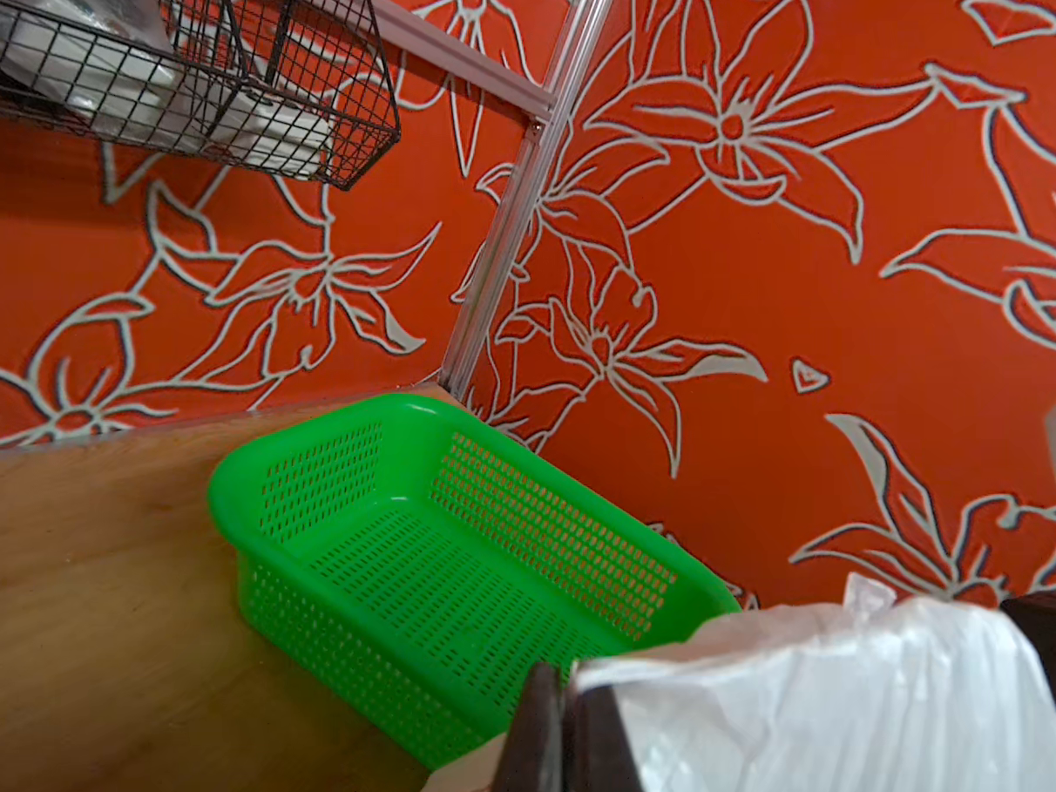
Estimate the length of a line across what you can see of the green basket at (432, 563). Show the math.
Physical size ~ 24.2 cm
Edge pixels: (347, 699), (540, 459)
Size in pixels = sqrt((540 - 347)**2 + (699 - 459)**2) = 308 px
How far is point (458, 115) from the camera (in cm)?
67.2
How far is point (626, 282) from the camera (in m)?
0.756
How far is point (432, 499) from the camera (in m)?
0.578
